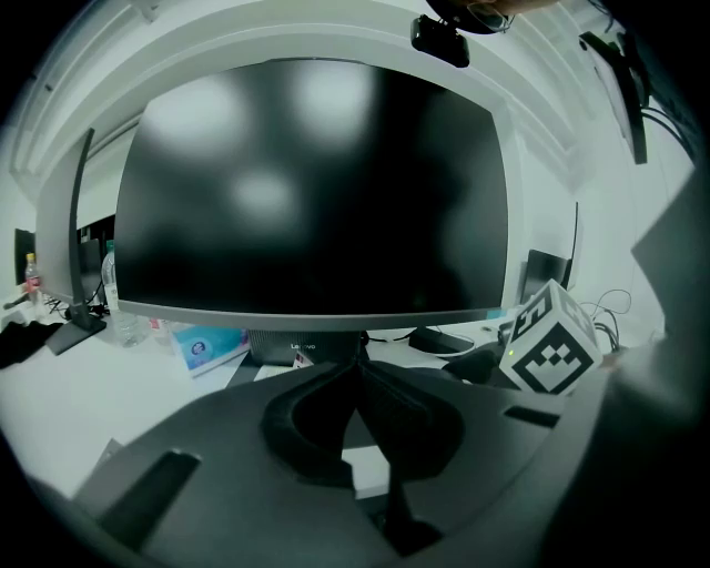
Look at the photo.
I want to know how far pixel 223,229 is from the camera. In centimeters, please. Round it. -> 12
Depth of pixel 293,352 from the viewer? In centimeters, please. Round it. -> 22
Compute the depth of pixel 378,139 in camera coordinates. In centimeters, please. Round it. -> 13
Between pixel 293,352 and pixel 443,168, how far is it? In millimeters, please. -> 298
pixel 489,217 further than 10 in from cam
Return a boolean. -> False
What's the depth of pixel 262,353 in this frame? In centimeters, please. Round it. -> 22
